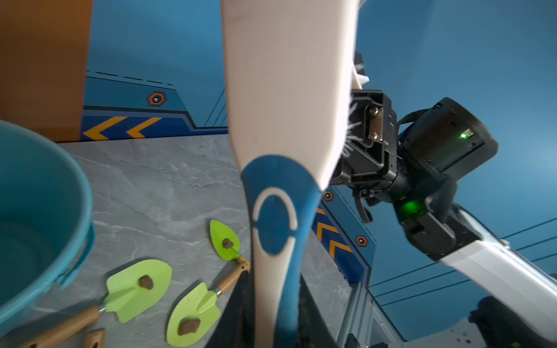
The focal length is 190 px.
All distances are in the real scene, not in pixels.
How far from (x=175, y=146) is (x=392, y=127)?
21.86 inches

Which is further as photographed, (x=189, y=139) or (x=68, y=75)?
(x=189, y=139)

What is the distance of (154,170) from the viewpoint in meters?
0.484

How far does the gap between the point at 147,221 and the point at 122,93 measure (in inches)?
10.21

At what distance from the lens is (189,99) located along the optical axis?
540 millimetres

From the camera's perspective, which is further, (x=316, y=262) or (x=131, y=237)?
(x=316, y=262)

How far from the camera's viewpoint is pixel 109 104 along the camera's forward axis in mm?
412

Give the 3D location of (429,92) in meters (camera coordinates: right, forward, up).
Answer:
(0.458, 0.568, 0.214)

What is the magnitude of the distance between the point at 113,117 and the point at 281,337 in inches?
21.68

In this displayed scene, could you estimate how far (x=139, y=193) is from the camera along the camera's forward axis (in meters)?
0.432

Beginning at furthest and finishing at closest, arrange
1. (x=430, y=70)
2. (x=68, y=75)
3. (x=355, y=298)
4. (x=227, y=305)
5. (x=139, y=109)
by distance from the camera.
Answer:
(x=355, y=298)
(x=430, y=70)
(x=139, y=109)
(x=68, y=75)
(x=227, y=305)

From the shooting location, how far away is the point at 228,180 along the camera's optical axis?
2.059ft

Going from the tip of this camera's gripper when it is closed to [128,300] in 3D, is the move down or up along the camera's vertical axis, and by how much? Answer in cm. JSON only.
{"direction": "down", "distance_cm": 15.0}

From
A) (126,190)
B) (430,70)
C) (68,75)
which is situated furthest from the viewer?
(430,70)

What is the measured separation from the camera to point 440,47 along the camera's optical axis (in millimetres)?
538

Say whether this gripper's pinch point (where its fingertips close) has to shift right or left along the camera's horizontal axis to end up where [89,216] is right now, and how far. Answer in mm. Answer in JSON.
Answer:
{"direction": "left", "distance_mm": 197}

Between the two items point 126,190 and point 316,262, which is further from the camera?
point 316,262

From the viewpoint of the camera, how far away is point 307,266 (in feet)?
2.083

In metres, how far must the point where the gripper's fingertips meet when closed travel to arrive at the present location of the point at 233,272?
0.390

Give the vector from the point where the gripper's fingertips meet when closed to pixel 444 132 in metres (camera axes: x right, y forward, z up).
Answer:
(0.169, 0.096, 0.085)

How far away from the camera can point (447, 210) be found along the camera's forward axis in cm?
21.1

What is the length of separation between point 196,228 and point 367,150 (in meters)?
0.433

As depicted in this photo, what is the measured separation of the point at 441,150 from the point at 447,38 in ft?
1.820

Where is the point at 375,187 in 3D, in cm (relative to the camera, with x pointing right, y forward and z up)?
(10.2, 19.4, -1.5)

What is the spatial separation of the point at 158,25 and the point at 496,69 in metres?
0.783

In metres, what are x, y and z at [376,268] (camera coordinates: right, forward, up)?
(0.390, 0.729, -0.343)

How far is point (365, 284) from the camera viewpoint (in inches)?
29.76
